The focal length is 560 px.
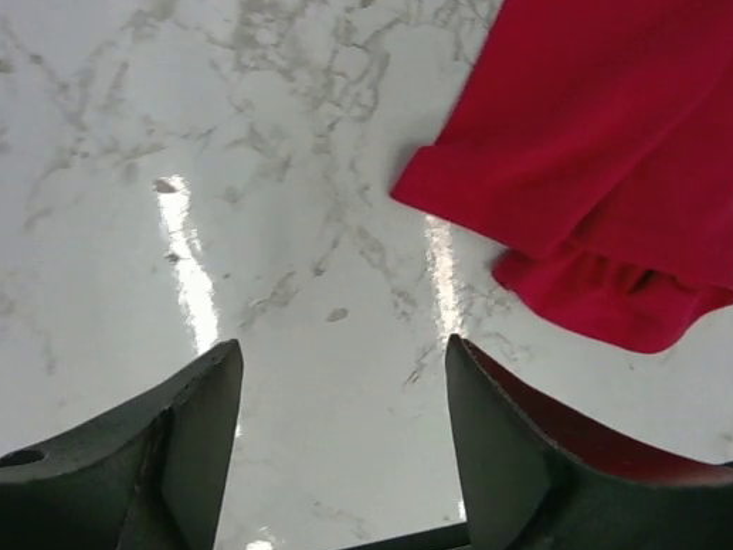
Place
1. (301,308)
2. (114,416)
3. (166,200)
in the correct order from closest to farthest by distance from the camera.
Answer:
(114,416), (166,200), (301,308)

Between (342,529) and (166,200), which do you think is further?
(342,529)

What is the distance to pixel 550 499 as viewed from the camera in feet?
0.253

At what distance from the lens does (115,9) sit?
0.790ft

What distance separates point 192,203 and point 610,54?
20.8 centimetres

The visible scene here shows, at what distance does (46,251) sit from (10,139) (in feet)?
0.172

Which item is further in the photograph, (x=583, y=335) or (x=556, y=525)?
(x=583, y=335)

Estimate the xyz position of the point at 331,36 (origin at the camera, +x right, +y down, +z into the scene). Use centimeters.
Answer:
(-1.7, -11.0, 25.7)

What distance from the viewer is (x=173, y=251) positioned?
0.266 m

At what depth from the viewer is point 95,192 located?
255mm

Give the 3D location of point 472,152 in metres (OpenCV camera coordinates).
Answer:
(0.050, -0.058, 0.265)

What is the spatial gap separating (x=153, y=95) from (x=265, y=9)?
0.210 feet

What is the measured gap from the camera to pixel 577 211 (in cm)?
26.9

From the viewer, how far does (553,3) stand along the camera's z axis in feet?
0.865

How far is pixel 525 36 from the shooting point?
26.6 centimetres

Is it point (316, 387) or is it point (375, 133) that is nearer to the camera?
point (375, 133)

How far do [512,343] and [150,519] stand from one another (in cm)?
24.6

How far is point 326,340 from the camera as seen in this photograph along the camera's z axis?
0.287 m

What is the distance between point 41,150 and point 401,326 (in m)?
0.192

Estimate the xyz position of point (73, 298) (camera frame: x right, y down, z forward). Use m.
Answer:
(-0.142, 0.011, 0.263)

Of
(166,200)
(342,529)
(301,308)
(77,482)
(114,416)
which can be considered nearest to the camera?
(77,482)

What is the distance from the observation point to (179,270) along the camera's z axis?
0.268 metres

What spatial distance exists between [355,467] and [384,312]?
90mm
